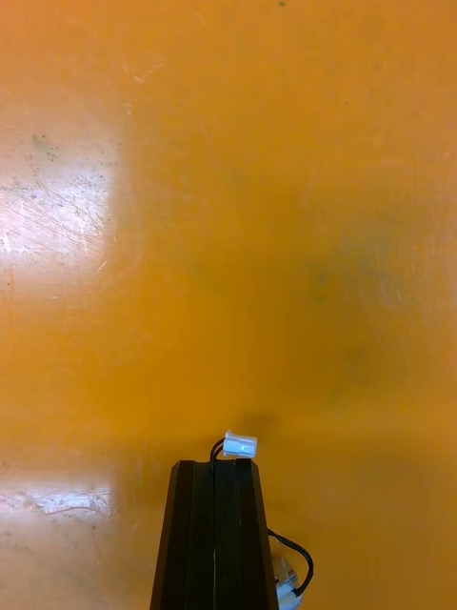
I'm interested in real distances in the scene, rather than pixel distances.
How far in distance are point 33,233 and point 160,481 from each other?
3.28 inches

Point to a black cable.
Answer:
(238, 446)

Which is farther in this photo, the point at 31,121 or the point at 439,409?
the point at 439,409

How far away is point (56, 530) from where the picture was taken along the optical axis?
11.5cm

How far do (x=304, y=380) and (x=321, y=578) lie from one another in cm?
7.1

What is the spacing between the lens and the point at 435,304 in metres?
0.116

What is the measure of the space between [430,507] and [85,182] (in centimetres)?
15.1

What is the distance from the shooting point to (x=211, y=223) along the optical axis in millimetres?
107

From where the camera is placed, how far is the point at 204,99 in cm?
10.2

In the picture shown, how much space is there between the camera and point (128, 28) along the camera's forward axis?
0.322 ft

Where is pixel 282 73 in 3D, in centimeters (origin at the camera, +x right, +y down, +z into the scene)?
(1.8, -6.2, 10.3)

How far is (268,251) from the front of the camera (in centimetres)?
11.0

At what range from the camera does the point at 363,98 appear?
0.106 metres

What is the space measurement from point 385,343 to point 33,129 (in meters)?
0.119

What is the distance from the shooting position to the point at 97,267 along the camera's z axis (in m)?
0.106

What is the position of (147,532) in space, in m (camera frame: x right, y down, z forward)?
(-0.023, 0.075, 0.118)

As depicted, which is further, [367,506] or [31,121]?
[367,506]
